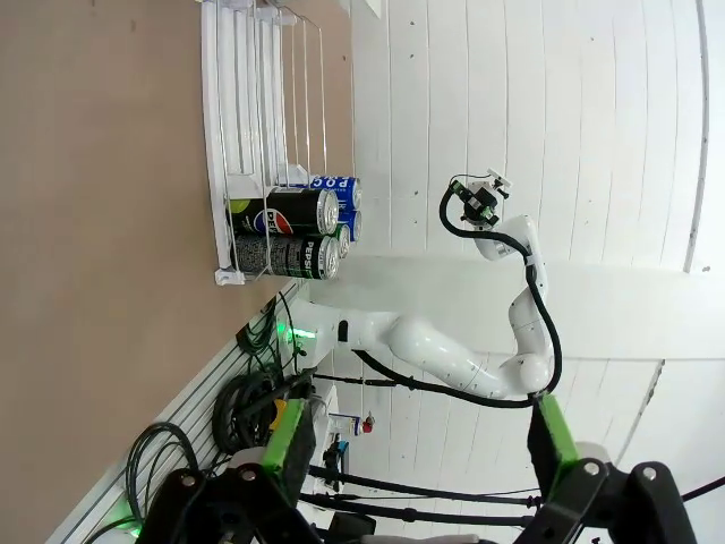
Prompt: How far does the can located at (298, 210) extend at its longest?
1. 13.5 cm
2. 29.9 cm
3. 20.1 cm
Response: 1

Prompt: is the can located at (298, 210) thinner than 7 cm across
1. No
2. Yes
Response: 2

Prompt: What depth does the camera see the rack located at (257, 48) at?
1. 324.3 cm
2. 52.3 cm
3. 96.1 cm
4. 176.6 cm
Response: 2

